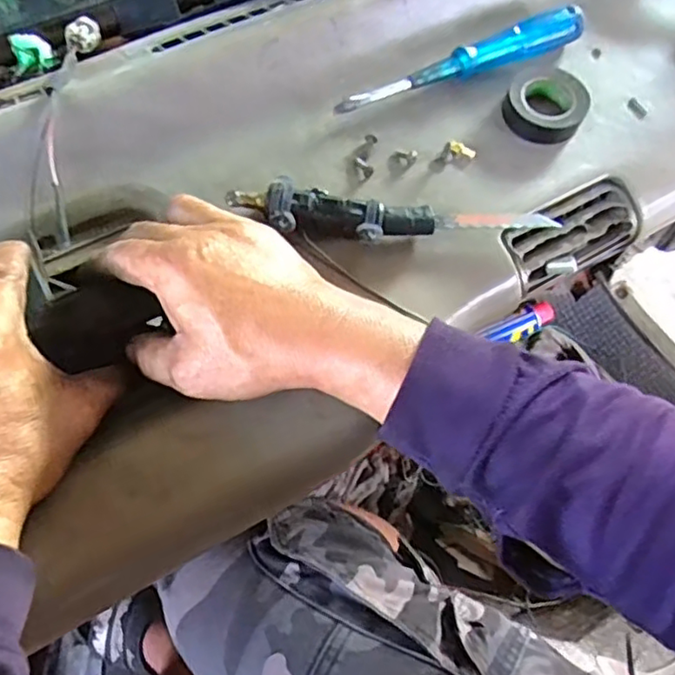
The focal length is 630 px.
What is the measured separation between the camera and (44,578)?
30.7 centimetres

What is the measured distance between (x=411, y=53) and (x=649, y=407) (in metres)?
0.301

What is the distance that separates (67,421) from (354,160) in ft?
0.777

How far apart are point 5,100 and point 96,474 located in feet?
0.867

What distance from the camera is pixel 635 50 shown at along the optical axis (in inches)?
18.30

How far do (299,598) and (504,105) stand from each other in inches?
13.84

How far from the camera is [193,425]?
0.330m

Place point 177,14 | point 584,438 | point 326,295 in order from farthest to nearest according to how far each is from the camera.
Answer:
1. point 177,14
2. point 326,295
3. point 584,438

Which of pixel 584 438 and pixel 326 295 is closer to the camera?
pixel 584 438

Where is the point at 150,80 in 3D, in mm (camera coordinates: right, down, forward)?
(-119, -163, 395)

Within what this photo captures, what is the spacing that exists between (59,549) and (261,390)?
0.127 metres

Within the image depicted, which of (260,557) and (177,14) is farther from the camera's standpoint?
(177,14)

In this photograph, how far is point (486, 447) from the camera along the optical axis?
0.284m

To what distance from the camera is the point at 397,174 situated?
41.2 cm

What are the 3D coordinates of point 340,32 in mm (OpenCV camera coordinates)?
(2, -206, 425)

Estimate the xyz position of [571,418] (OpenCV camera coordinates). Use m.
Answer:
(0.105, 0.037, 0.286)

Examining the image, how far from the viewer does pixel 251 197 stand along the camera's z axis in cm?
37.9

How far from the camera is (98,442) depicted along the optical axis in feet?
1.100

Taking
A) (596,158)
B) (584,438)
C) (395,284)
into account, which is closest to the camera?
(584,438)

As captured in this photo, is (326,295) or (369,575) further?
(369,575)

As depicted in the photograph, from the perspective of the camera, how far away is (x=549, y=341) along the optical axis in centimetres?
97.5

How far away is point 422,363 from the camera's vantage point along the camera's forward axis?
296mm

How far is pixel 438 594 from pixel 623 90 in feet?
1.227
